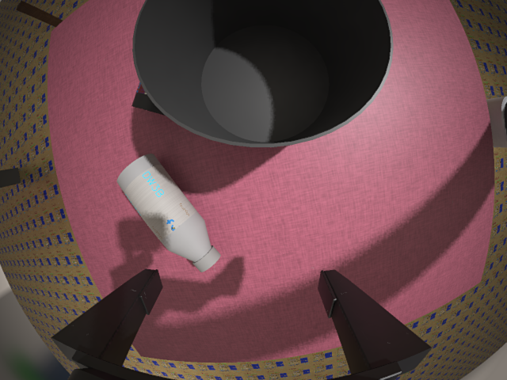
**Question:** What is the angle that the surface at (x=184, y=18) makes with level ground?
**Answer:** 89 degrees.

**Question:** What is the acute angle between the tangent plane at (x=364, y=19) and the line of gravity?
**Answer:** 0 degrees.

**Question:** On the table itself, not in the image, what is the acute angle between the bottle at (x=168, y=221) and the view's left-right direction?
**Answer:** 52 degrees.

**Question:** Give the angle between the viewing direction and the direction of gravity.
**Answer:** 11 degrees.

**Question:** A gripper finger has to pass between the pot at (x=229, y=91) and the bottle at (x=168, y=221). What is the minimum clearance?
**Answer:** 7 cm.

